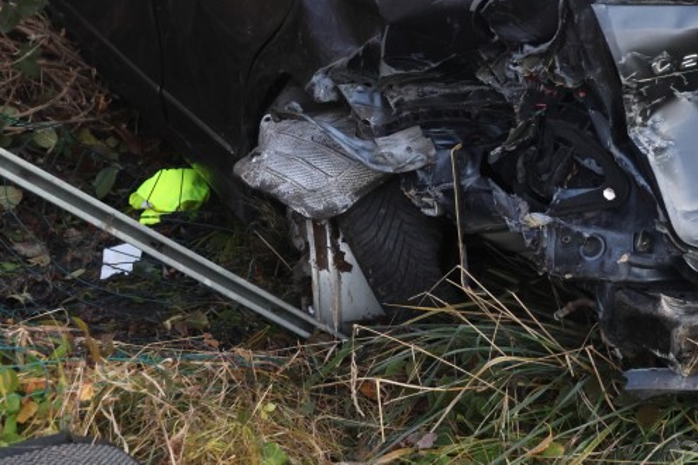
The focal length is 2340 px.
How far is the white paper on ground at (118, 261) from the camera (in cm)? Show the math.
Opposite edges: (101, 264), (141, 255)
Actual size ≈ 14.0 cm
Size in the image = √((141 - 101)² + (264 - 255)²) = 41 px
Depth = focal length · actual size / size in the image = 2340 · 14.0 / 41 = 799.0 cm
